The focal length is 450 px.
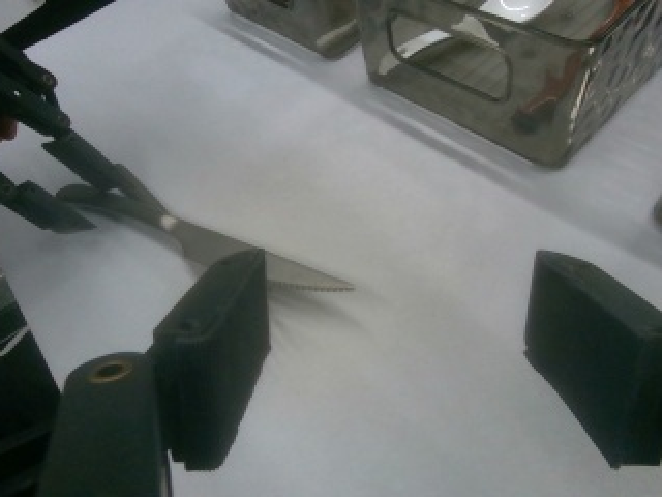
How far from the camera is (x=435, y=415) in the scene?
0.185 m

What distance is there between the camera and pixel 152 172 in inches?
12.29

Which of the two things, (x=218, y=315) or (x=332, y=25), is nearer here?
(x=218, y=315)

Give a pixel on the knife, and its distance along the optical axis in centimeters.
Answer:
(292, 274), 23.7 centimeters

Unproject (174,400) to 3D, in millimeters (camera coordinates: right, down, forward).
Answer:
(-23, 23, 69)

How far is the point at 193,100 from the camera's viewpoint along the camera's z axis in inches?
13.75

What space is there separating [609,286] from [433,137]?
0.208 metres

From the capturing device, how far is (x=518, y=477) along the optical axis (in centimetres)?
16.6

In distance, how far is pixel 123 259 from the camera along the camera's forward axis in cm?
27.4

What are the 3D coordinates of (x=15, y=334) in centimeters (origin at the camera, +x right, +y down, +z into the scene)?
(-25.7, 7.0, 38.1)

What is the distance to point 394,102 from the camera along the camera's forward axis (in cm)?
29.8

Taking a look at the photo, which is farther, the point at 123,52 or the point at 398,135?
the point at 123,52

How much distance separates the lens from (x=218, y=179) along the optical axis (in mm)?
295

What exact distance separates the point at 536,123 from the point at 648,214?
7.1 cm

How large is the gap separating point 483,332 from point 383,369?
0.157 feet

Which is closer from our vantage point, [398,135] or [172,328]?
[172,328]

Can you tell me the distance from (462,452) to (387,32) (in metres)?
0.226

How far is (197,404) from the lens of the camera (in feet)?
0.228
